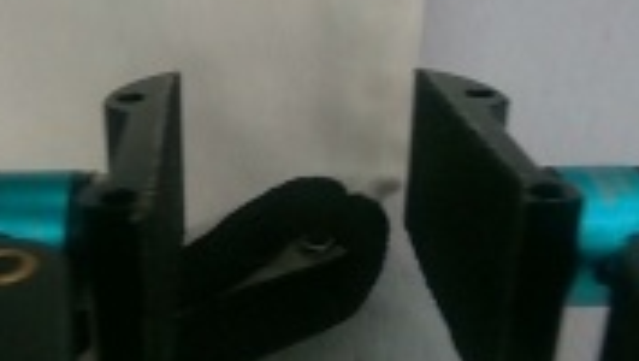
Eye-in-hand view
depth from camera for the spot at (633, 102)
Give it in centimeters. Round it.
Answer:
The spot at (633, 102) sits about 14 cm away.
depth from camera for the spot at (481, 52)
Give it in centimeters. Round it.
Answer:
The spot at (481, 52) sits about 14 cm away.
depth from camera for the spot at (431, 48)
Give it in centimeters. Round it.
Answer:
The spot at (431, 48) sits about 14 cm away.
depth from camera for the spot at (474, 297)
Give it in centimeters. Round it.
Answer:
The spot at (474, 297) sits about 8 cm away.
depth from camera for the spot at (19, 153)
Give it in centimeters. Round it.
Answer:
The spot at (19, 153) sits about 11 cm away.
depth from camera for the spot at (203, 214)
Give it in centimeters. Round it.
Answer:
The spot at (203, 214) sits about 11 cm away.
